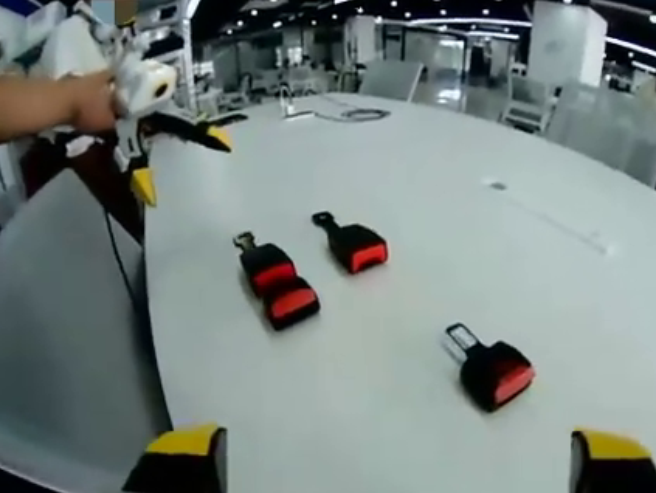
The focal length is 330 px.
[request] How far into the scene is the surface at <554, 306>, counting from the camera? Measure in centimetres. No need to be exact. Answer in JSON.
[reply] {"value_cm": 30}
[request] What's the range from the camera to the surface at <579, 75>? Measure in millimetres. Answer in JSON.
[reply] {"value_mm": 3210}
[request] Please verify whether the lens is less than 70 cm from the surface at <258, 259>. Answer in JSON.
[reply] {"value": true}
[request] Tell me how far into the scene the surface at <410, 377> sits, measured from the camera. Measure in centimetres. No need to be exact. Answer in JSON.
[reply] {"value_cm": 25}
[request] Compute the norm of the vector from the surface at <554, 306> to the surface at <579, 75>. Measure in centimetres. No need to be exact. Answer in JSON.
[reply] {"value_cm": 508}
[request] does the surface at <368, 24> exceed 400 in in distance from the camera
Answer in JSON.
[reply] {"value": false}
